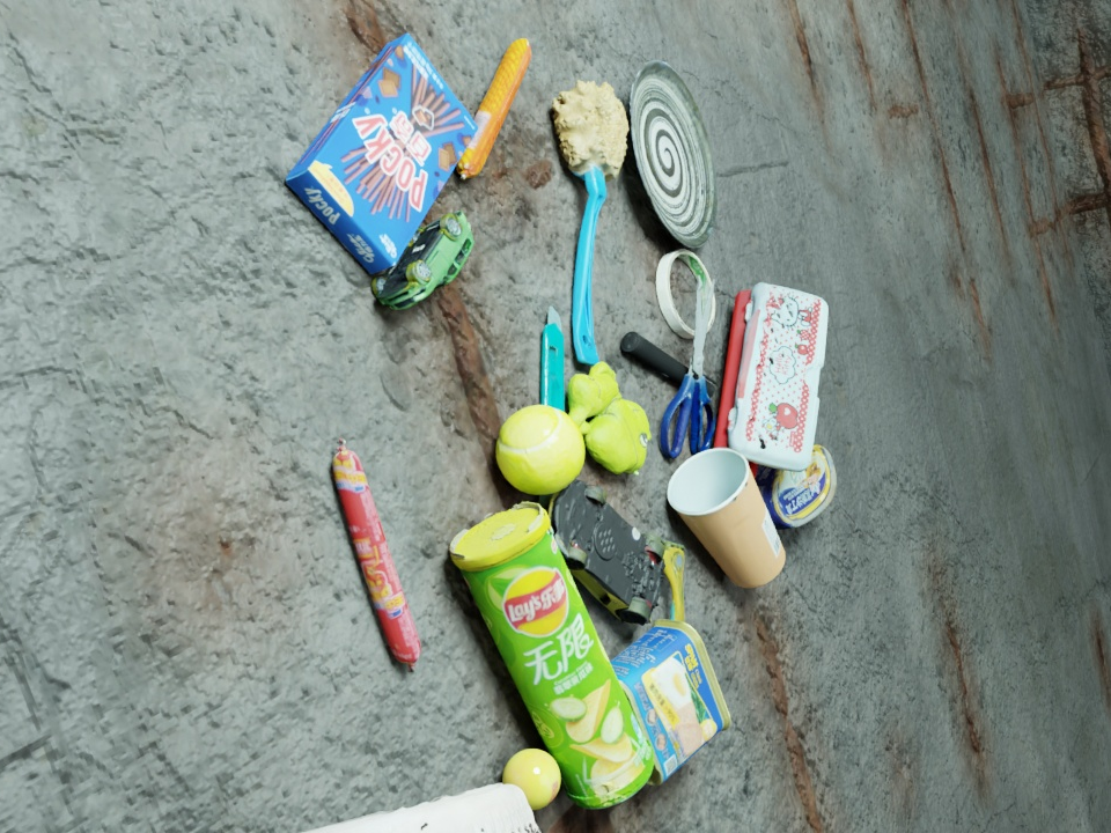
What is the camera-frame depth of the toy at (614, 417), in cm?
87.4
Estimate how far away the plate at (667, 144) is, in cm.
101.3
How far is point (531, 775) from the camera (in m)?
0.712
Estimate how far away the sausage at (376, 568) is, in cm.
66.6
